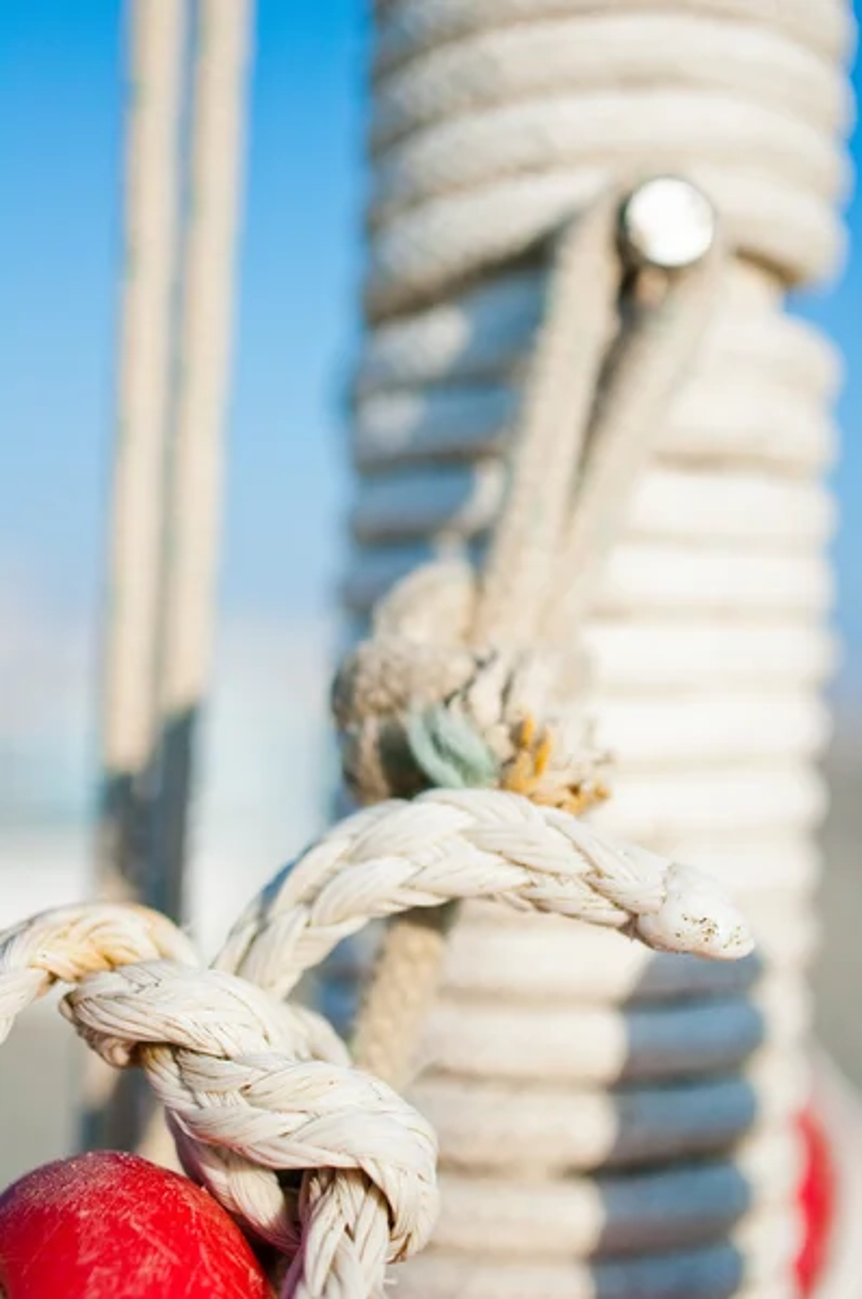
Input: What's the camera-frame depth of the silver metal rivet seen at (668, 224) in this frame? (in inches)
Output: 23.0
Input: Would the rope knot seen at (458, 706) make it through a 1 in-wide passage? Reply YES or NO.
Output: NO.
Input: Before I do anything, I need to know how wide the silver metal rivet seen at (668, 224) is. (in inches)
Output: 0.9
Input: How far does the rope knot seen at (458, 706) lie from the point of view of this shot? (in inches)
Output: 21.0
